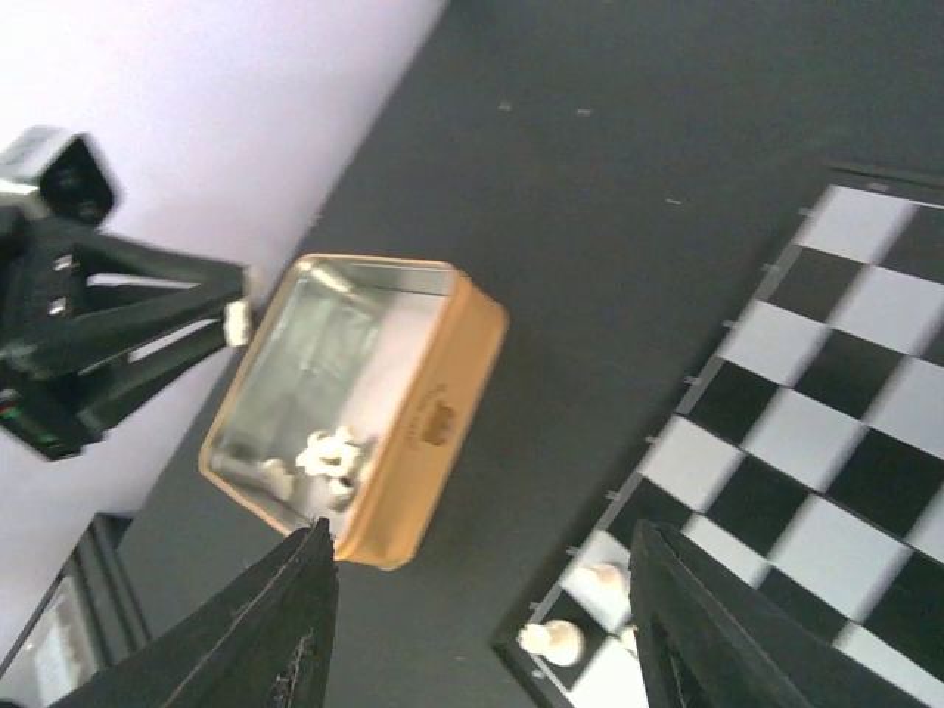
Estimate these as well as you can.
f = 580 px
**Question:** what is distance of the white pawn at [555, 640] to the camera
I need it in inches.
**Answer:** roughly 9.5 inches

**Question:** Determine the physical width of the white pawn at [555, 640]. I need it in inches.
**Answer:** roughly 0.6 inches

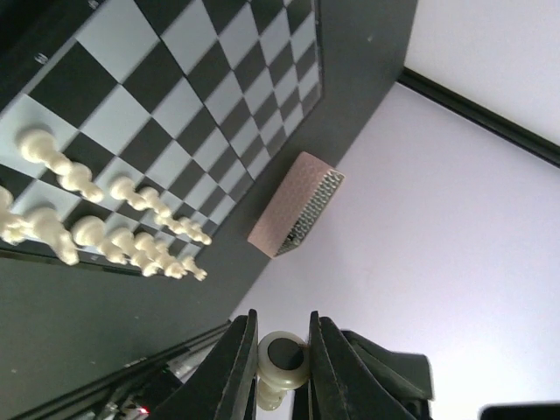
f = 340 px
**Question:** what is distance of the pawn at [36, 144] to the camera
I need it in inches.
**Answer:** roughly 6.0 inches

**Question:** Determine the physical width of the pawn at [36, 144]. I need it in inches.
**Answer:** roughly 0.5 inches

